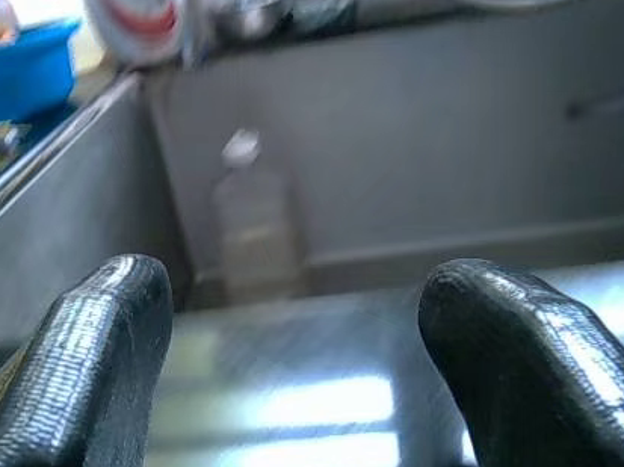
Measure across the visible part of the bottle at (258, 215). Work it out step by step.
Physical size ≈ 6.9 cm
Endpoints: (217, 221), (294, 210)
Size in pixels = √((294 − 217)² + (221 − 210)²) = 78 px
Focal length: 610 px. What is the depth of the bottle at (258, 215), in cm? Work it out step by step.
Distance = focal length × physical size ÷ size in pixels = 610 × 6.9 ÷ 78 = 54.0 cm
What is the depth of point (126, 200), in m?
0.470
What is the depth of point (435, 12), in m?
0.511
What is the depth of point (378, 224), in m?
0.598
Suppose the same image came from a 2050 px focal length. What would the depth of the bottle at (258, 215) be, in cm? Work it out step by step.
Distance = focal length × physical size ÷ size in pixels = 2050 × 6.9 ÷ 78 = 181.3 cm
